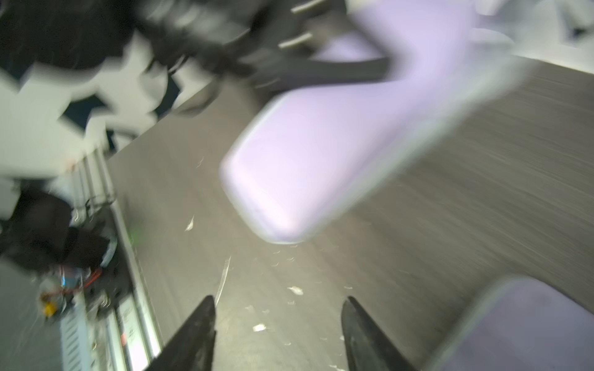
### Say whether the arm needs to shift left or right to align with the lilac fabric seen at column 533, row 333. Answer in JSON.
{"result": "right"}

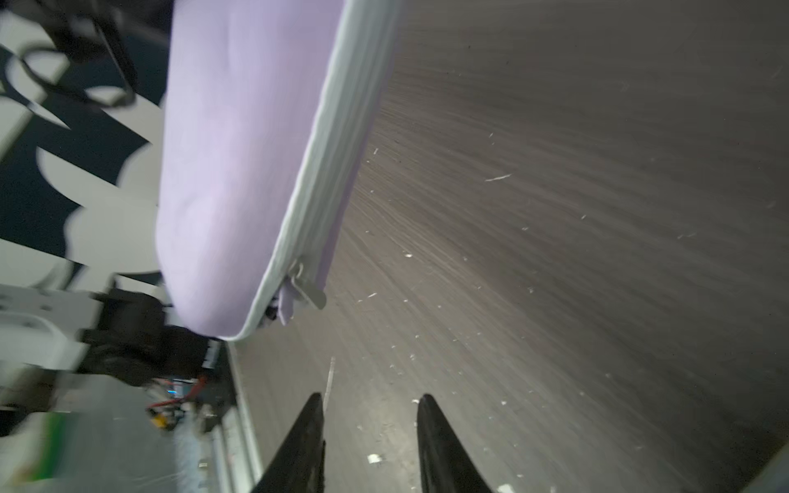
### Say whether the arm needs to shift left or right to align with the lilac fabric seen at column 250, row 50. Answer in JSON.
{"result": "left"}

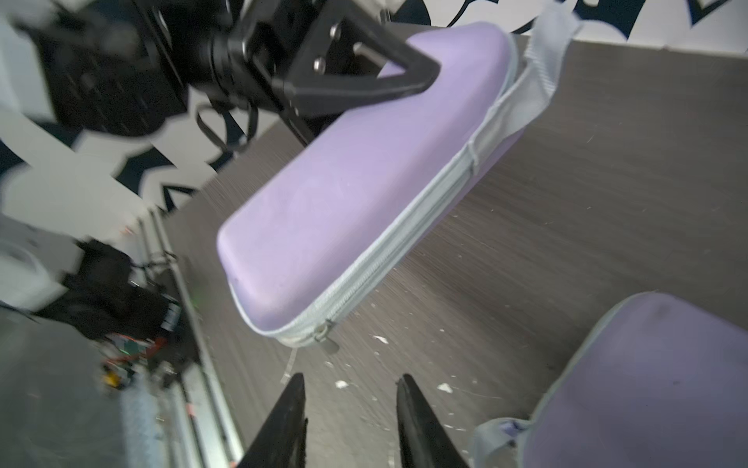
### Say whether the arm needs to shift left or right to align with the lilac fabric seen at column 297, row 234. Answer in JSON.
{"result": "left"}

